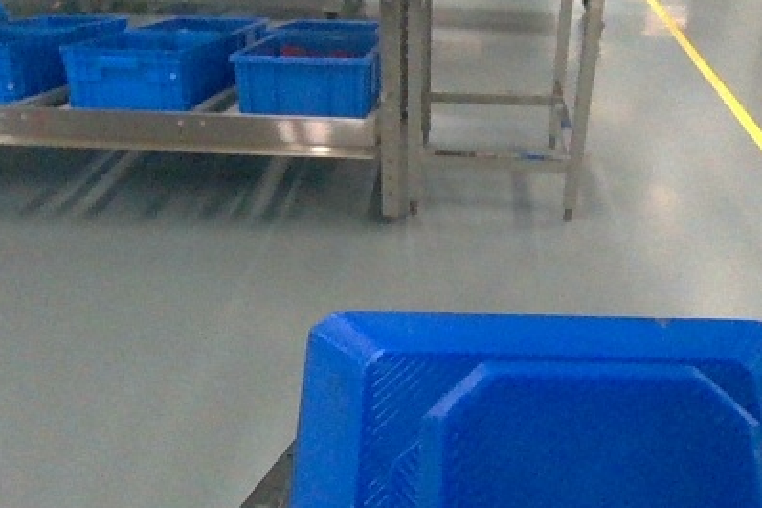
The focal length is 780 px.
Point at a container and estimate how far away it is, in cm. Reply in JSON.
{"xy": [299, 71], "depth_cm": 195.5}
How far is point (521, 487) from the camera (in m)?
0.065
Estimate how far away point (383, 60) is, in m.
2.028
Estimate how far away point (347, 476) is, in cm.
6.5
